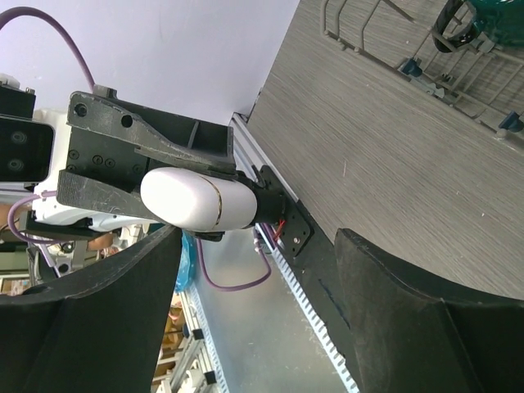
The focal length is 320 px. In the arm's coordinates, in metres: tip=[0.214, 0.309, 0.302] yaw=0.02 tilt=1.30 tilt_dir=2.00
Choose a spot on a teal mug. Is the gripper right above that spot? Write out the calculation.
Teal mug: pixel (497, 18)
Going straight down, the gripper lands at: (257, 234)
Gap right in the image ≈ 0.052 m
Gap up in the image ≈ 0.172 m
Image right, in the arm's axes = (cos(yaw), sin(yaw)) = (cos(0.02), sin(0.02)) = (1.000, 0.020)
Image up, in the arm's axes = (-sin(yaw), cos(yaw)) = (-0.020, 1.000)
Move = gap right * image right + gap up * image up = 0.052 * (1.000, 0.020) + 0.172 * (-0.020, 1.000) = (0.049, 0.173) m
New position = tip + move = (0.214, 0.309) + (0.049, 0.173) = (0.263, 0.482) m
Distance to move = sqrt(0.049^2 + 0.173^2) = 0.180 m
Lined up (within 0.02 m)? 0.180 >= 0.02, so no
